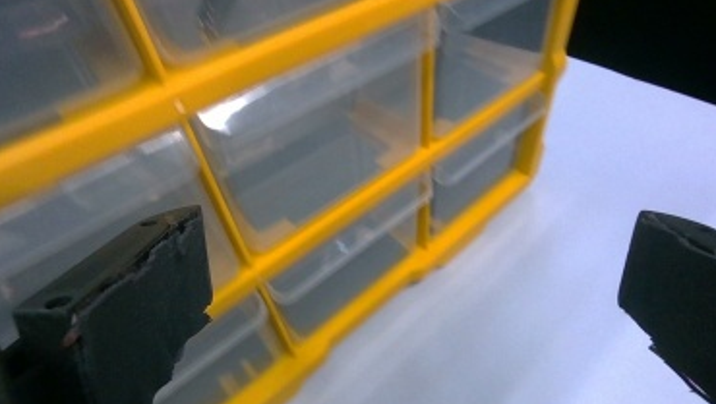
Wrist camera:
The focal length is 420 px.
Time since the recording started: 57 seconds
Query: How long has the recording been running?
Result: 57 seconds
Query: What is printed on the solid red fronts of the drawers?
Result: The drawer fronts are clear, not red.
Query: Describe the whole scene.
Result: A storage organizer with a bright frame and see-through plastic drawers stands on a pale surface, viewed at a tilt. Two dark, worn gripper fingers reach in from the left and right edges. The background in the top right corner is black.
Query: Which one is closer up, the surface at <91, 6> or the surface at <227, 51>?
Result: surface at <91, 6>
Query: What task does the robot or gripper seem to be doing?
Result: It seems to be approaching a small drawer organizer, perhaps to open or reach one of its drawers.
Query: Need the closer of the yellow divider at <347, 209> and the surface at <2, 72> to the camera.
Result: surface at <2, 72>
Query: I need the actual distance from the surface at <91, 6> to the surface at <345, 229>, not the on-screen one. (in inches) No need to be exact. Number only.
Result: 6
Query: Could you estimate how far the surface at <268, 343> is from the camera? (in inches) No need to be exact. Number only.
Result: 10
